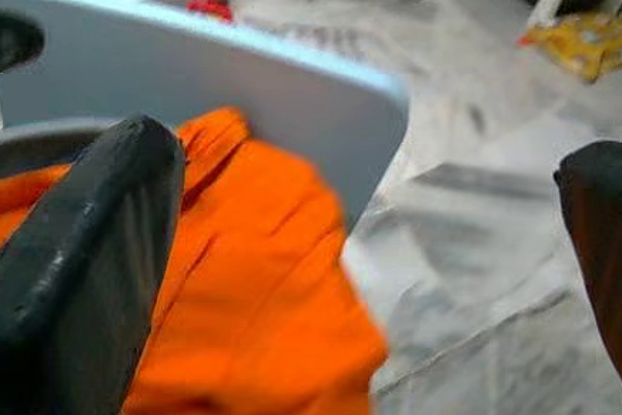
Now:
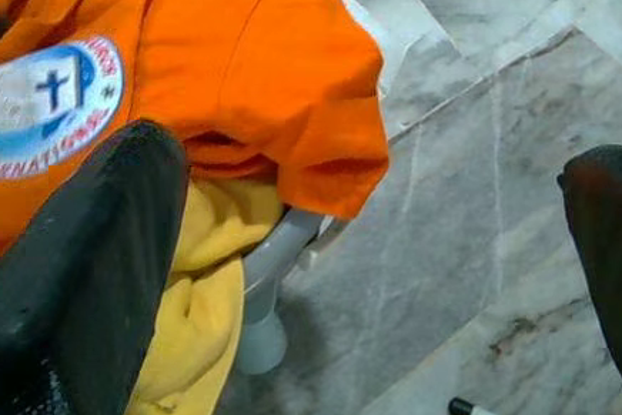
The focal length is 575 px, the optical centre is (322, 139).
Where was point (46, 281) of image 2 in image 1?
on the gripper
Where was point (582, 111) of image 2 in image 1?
[581, 381]
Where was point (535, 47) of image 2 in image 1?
[530, 305]
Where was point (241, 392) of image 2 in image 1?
out of view
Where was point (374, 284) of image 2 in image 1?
out of view
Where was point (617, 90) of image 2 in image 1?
hidden
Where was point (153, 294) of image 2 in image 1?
on the gripper
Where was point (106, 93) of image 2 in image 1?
hidden
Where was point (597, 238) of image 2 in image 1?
on the gripper
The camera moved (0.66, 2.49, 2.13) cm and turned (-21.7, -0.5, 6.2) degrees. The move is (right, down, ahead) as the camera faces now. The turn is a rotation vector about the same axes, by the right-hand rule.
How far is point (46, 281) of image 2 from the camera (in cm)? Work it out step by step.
In image 1: it moves with the camera, so can't triangulate
Estimated depth ≈ 6.0 cm
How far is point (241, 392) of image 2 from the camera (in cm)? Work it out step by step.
In image 1: out of view, so can't triangulate
Estimated depth ≈ 78.1 cm
